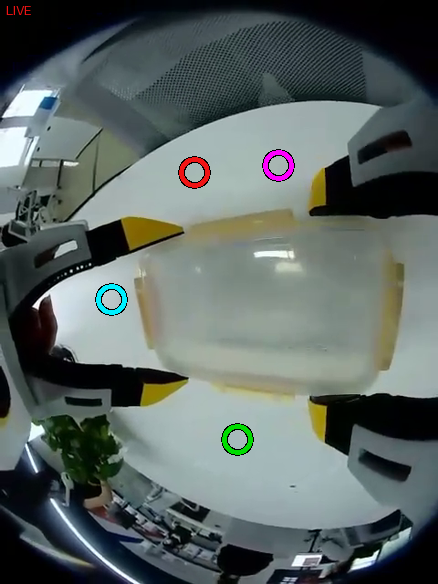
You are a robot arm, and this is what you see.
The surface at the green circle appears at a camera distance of 24.9 cm.
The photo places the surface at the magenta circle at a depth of 14.2 cm.
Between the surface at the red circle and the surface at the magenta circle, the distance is 9.0 cm.
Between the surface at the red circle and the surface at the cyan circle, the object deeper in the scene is the surface at the cyan circle.
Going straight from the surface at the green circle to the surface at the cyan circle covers 31.5 cm.
